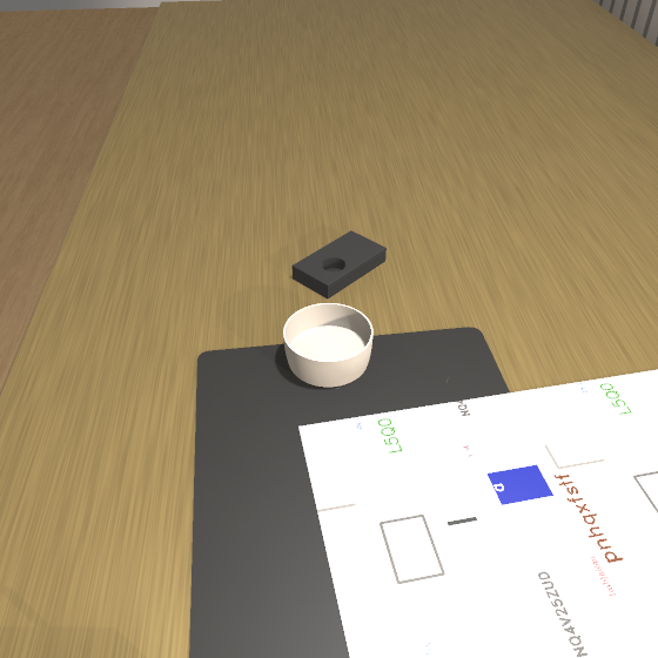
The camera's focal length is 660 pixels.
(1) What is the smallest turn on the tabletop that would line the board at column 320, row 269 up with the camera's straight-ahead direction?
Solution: ~44°.
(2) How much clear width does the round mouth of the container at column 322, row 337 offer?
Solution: ~0.058 m.
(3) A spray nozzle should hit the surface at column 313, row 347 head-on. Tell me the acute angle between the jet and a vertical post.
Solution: ~0°.
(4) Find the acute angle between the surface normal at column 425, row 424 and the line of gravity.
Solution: ~0°.
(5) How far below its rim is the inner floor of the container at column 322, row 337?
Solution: ~0.019 m.
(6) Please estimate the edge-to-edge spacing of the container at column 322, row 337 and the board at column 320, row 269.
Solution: ~0.039 m.
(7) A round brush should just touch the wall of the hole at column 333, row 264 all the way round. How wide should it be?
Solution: ~0.020 m.
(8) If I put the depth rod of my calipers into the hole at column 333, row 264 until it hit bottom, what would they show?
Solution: ~0.010 m.
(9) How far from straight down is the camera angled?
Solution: ~49°.
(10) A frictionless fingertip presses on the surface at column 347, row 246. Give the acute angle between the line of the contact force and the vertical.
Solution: ~0°.
